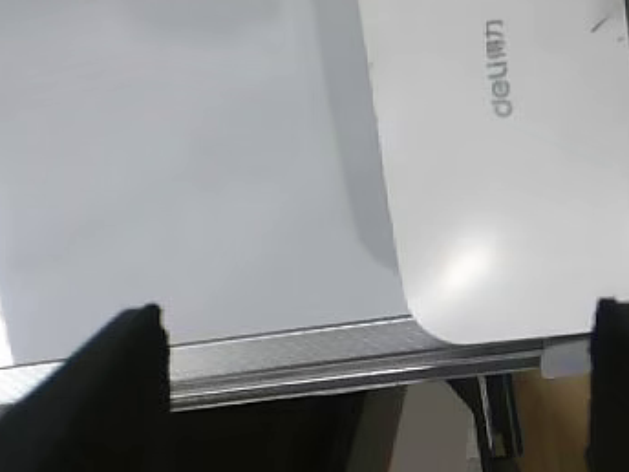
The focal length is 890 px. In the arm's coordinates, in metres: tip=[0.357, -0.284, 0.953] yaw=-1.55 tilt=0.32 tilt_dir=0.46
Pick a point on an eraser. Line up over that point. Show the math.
Eraser: at (498, 63)
Going straight down, the gripper lands at: (421, 226)
Error right in the image ≈ 0.018 m
Error up in the image ≈ 0.039 m
Image right, in the arm's axes = (cos(yaw), sin(yaw)) = (cos(-1.55), sin(-1.55)) = (0.021, -1.000)
Image up, in the arm's axes = (-sin(yaw), cos(yaw)) = (1.000, 0.021)
Move = error right · image right + error up · image up = 0.018 · (0.021, -1.000) + 0.039 · (1.000, 0.021) = (0.039, -0.017) m
Goal = tip + move = (0.357, -0.284) + (0.039, -0.017) = (0.396, -0.301) m
Length of the move = √(0.039² + (-0.017)²) = 0.043 m
Lined up to begin with (within 0.02 m)? 0.043 ≥ 0.02, so no
